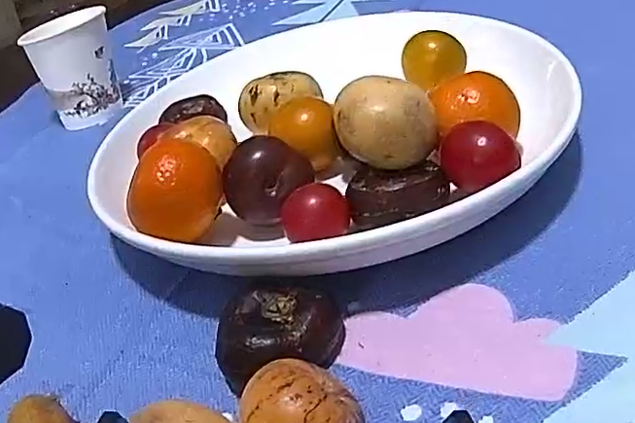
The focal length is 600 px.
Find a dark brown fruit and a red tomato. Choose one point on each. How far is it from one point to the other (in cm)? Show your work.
Dark brown fruit: pixel (379, 197), depth ≈ 23.0 cm
Red tomato: pixel (476, 153), depth ≈ 21.8 cm
Offset across the image ≈ 4.0 cm
Depth offset = 23.0 - 21.8 = 1.2 cm
Straight-line distance = √(offset across the image² + depth offset²) = √(4.0² + 1.2²) = 4.2 cm
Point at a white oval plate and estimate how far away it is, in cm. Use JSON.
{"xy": [335, 52], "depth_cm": 38.8}
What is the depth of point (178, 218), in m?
0.240
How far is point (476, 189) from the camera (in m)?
0.222
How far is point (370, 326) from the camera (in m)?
0.221
